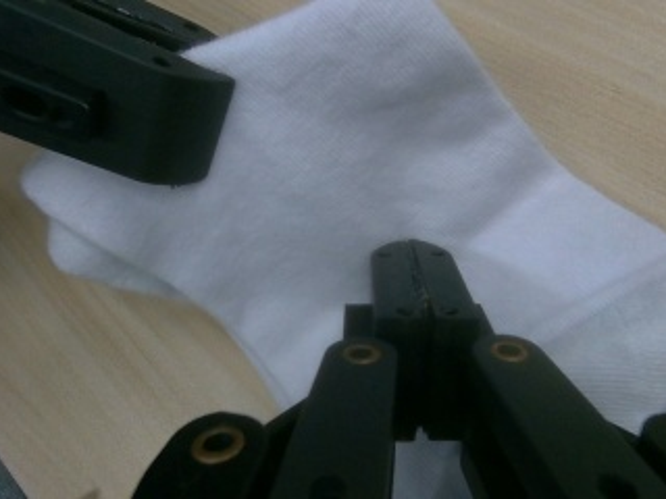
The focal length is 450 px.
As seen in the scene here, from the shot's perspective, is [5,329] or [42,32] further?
[5,329]

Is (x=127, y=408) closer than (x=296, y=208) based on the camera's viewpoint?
No

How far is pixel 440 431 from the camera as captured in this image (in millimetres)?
72

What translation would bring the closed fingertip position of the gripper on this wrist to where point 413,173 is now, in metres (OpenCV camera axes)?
(0.004, -0.026, 0.005)

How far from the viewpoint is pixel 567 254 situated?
0.090 meters

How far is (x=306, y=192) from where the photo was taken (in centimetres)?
11.4

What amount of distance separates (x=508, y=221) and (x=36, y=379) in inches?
5.87

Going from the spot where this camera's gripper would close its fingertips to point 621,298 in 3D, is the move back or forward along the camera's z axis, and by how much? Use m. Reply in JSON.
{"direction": "back", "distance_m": 0.029}

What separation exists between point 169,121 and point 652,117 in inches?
4.52

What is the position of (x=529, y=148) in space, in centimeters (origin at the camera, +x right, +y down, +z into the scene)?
(4.5, -2.3, 10.0)

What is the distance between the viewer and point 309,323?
0.343 feet

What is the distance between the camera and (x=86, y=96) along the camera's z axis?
3.10 inches

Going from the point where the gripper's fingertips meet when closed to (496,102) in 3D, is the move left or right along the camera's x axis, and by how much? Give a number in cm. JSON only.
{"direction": "right", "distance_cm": 2.1}

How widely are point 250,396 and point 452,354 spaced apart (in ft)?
0.225

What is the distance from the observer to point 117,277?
0.129 metres

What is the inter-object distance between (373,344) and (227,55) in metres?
0.069

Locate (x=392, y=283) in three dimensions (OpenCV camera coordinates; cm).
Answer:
(1.1, 0.6, 8.1)

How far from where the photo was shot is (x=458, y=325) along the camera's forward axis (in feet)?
0.225

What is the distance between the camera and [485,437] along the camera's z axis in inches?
2.42

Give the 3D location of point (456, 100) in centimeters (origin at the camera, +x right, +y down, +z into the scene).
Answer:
(3.1, -3.7, 10.9)

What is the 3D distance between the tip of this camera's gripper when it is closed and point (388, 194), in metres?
0.021

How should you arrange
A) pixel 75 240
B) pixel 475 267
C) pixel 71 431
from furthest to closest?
pixel 71 431 > pixel 75 240 > pixel 475 267

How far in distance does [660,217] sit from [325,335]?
86 mm

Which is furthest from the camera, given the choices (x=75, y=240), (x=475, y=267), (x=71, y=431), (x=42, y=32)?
(x=71, y=431)

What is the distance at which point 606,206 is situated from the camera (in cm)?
10.6

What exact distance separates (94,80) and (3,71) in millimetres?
13

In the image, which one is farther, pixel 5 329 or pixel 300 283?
pixel 5 329
